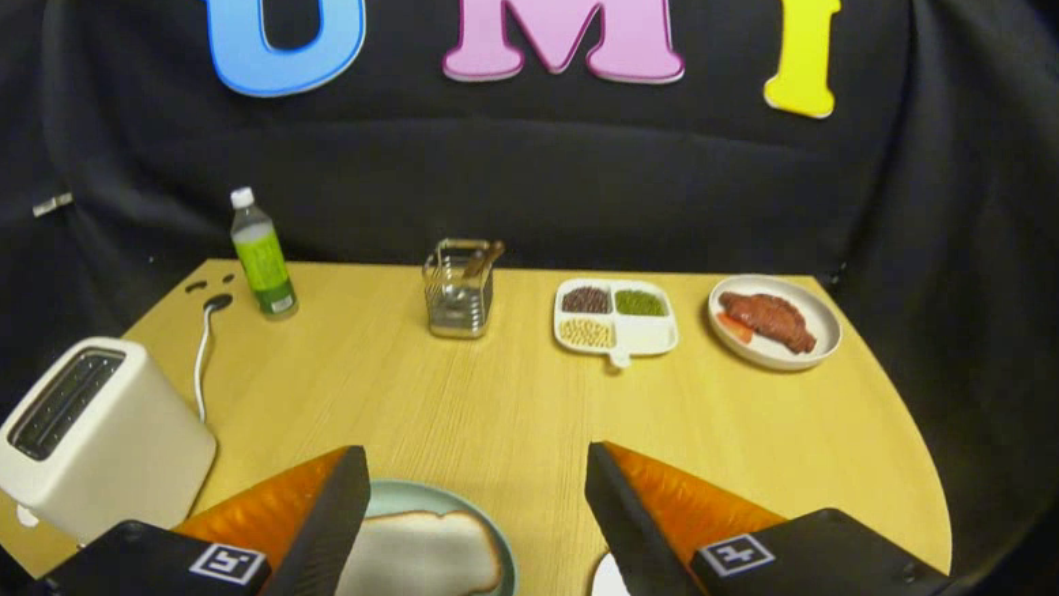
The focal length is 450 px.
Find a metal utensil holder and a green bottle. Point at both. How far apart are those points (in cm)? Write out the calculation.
Metal utensil holder: at (459, 295), depth ≈ 56.4 cm
Green bottle: at (253, 227), depth ≈ 57.2 cm
Difference in the image plane ≈ 31.3 cm
Depth difference = 57.2 - 56.4 = 0.8 cm
Straight-line distance = √(difference in the image plane² + depth difference²) = √(31.3² + 0.8²) = 31.3 cm
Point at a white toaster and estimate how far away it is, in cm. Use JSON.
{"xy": [120, 432], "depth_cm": 25.3}
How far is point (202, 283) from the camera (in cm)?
75.5
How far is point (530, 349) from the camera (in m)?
0.56
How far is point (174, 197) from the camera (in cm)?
78.1
